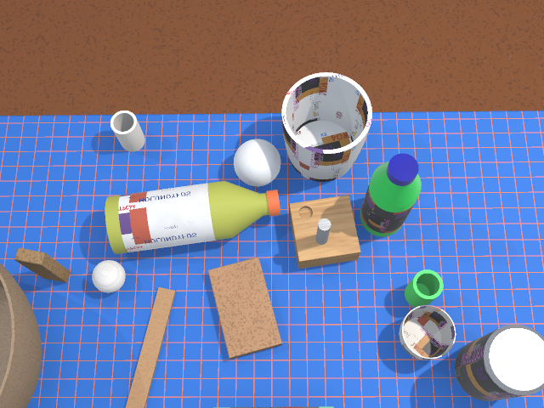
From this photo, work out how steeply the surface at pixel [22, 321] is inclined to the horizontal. 87 degrees.
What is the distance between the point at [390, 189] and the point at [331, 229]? 11cm.
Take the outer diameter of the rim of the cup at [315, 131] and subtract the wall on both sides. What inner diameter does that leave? 9cm.
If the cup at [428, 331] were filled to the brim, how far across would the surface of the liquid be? 5cm.
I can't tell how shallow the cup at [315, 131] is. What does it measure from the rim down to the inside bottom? 10cm.
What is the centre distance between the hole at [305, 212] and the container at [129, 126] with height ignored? 24cm.
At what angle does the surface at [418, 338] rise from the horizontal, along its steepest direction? 0 degrees.
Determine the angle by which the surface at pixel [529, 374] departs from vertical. 90 degrees.
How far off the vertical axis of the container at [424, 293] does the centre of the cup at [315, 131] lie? 21cm.
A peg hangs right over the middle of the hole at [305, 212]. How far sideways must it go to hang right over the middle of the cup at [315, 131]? 10cm.
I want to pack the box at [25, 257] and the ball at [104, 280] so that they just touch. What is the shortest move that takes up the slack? 3cm.
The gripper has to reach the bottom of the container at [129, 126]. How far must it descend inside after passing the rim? 5cm.
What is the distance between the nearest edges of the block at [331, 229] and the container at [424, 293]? 6cm.
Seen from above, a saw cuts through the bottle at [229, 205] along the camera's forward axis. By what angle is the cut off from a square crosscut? 8 degrees.
